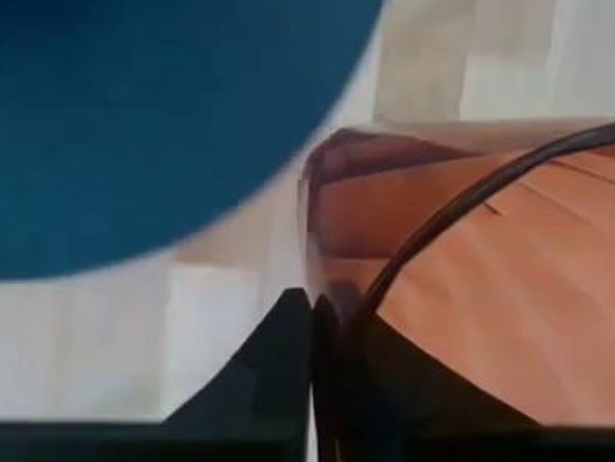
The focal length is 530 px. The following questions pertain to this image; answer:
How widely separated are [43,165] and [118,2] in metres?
0.09

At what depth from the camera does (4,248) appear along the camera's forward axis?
0.24 metres

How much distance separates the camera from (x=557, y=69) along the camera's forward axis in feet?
1.05

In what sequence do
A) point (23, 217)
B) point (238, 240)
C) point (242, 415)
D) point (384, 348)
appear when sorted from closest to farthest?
point (242, 415), point (384, 348), point (23, 217), point (238, 240)

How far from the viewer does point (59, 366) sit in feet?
0.82

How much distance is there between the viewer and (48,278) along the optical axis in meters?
0.25

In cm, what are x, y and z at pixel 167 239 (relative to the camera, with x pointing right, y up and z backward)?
(-7.1, -0.4, -26.0)

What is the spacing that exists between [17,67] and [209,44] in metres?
0.09

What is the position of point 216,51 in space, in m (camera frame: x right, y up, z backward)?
(-0.046, 0.090, -0.262)

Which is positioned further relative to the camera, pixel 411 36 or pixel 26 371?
pixel 411 36

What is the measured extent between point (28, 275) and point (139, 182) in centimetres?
6.9

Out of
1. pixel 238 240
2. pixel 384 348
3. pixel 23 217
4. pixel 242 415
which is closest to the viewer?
pixel 242 415

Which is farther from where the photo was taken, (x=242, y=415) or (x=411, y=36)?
(x=411, y=36)

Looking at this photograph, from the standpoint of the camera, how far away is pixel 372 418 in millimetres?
72

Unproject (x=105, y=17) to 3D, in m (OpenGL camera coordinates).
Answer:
(-0.097, 0.102, -0.246)

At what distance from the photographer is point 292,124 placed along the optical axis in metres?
0.28

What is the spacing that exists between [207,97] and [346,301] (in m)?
0.19

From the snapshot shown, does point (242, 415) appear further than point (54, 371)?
No

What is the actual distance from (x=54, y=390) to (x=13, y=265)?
66mm

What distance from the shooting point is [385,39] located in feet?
0.95

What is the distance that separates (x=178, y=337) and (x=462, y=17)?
23.4 centimetres

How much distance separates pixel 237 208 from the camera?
0.27 metres

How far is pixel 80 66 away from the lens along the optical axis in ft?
0.80
